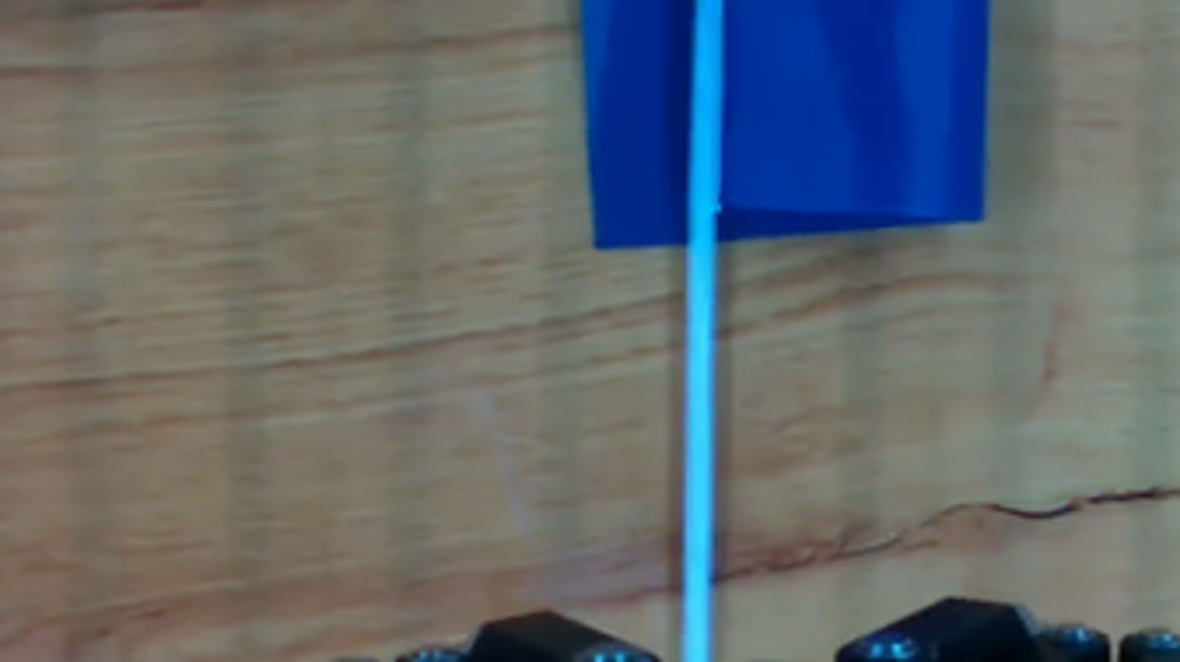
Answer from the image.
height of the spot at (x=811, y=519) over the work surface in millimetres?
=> Approx. 0 millimeters.
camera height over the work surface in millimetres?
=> Approx. 414 millimeters.
